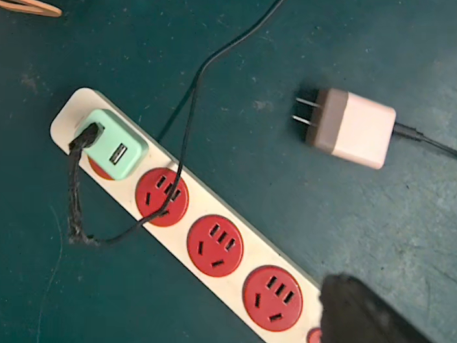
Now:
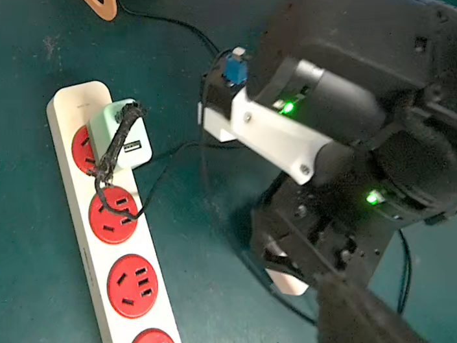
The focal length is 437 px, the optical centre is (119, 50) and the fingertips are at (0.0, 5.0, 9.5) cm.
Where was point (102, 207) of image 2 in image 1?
[147, 198]
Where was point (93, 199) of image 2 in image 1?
[136, 196]
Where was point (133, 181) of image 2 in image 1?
[161, 153]
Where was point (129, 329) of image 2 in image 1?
[233, 283]
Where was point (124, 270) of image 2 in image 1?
[199, 238]
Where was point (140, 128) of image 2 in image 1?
[112, 135]
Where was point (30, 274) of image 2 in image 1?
[132, 280]
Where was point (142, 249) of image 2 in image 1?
[205, 208]
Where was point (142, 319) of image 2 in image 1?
[240, 268]
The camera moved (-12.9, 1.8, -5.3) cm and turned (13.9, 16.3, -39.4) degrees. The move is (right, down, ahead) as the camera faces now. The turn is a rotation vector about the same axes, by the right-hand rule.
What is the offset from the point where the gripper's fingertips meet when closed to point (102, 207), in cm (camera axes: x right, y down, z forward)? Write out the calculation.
Match in image 1: (147, 198)
Lens distortion: small
Corrected for the turn = (147, 198) rotated by (-13.9, -16.3, 39.4) degrees = (-135, 269)
Shift in x = -135 − 102 = -237 px
Pixels from centre = -135 − 119 = -254 px
Depth = (focal length × move right − pixels from centre × move ahead) ÷ shift = (437 × (-12.9) − (-254) × (-5.3)) ÷ (-237) = (-5637.3 − 1346.2) ÷ (-237) = -6983.5 ÷ (-237) = 29.5 cm
Right of the camera ≈ -1.2 cm
Down from the camera ≈ 9.9 cm
From the fingertips = (right, down, depth) − fingertips = (-1.2, 9.9, 29.5) − (0.0, 5.0, 9.5) = (-1.2, 4.9, 20.0) cm
Is that point where the fingertips would close? no
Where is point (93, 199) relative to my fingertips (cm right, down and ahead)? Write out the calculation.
Match in image 1: (136, 196)
Lens distortion: small
Corrected for the turn = (136, 196) rotated by (-13.9, -16.3, 39.4) degrees = (-144, 259)
Shift in x = -144 − 93 = -237 px
Pixels from centre = -144 − 119 = -263 px
Depth = (focal length × move right − pixels from centre × move ahead) ÷ shift = (437 × (-12.9) − (-263) × (-5.3)) ÷ (-237) = (-5637.3 − 1393.9) ÷ (-237) = -7031.2 ÷ (-237) = 29.7 cm
Right of the camera ≈ -1.8 cm
Down from the camera ≈ 9.5 cm
From the fingertips = (right, down, depth) − fingertips = (-1.8, 9.5, 29.7) − (0.0, 5.0, 9.5) = (-1.8, 4.5, 20.2) cm
Is that point where the fingertips would close? no
